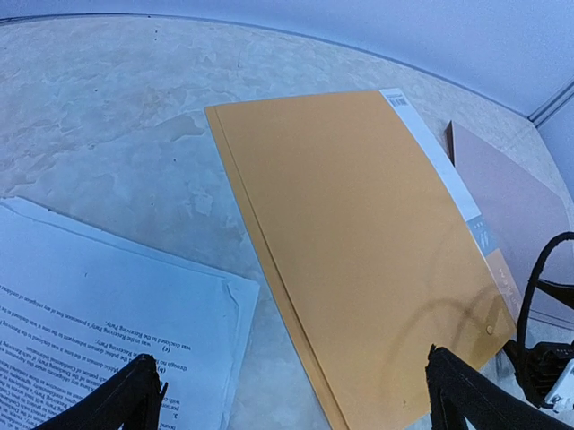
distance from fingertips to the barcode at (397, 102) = 0.351 meters
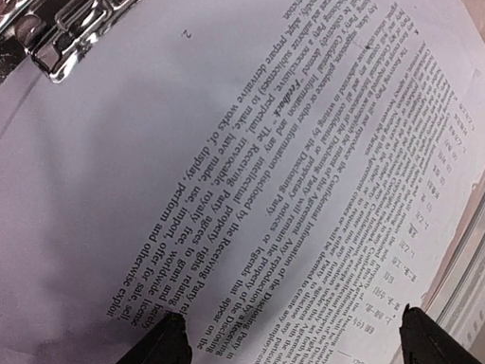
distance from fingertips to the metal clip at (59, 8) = 0.114 meters
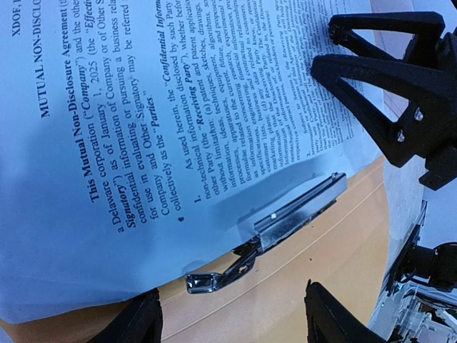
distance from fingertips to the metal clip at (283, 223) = 0.040 meters
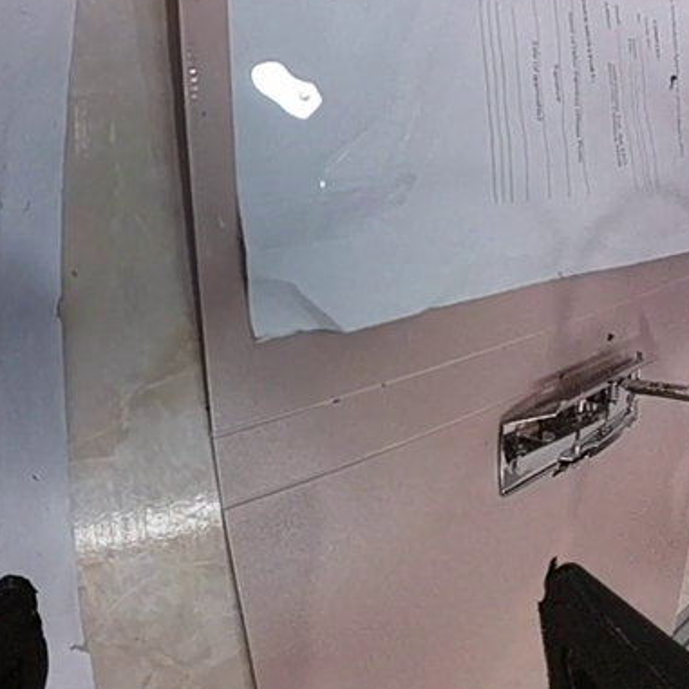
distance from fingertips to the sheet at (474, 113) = 0.158 meters
